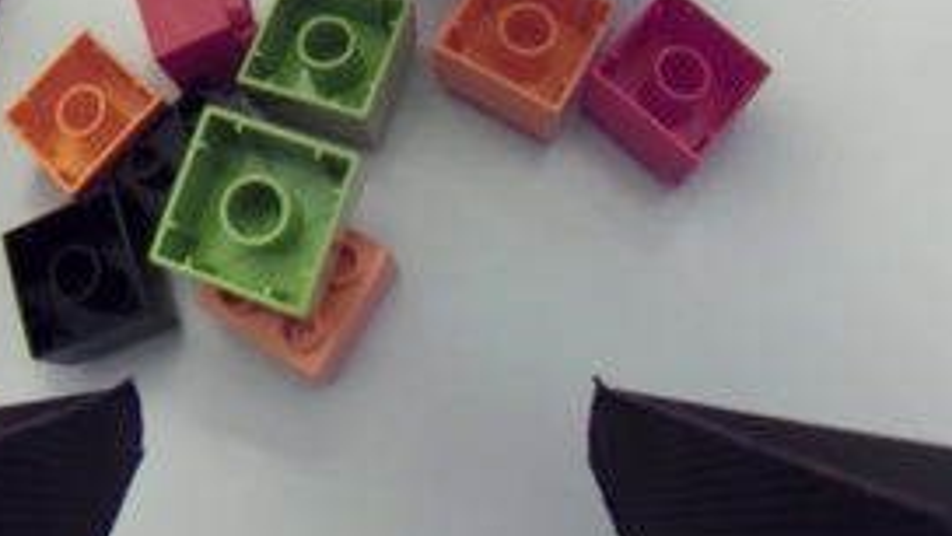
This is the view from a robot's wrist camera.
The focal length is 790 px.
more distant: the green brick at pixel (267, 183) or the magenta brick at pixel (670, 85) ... the magenta brick
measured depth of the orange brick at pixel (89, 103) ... 18.6 centimetres
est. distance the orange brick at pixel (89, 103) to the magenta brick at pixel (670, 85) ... 14.0 centimetres
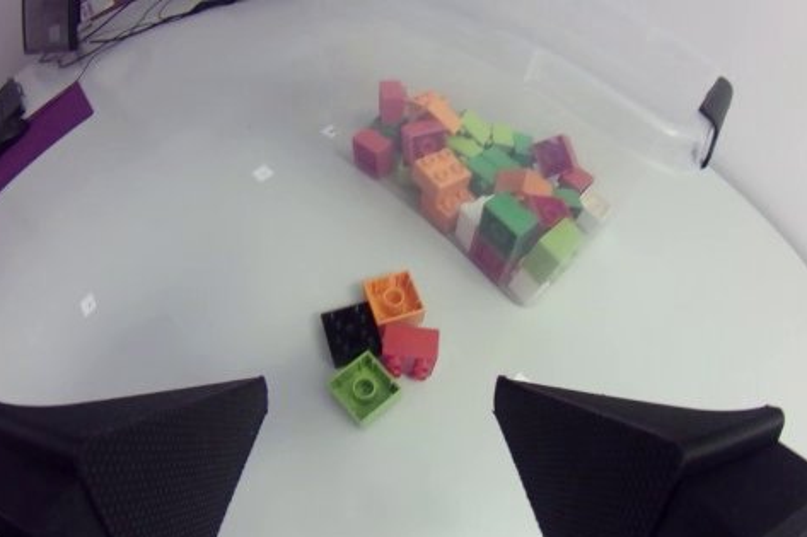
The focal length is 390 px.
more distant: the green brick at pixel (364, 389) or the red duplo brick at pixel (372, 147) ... the red duplo brick
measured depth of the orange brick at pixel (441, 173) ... 23.3 centimetres
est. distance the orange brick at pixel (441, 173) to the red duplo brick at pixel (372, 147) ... 7.5 centimetres
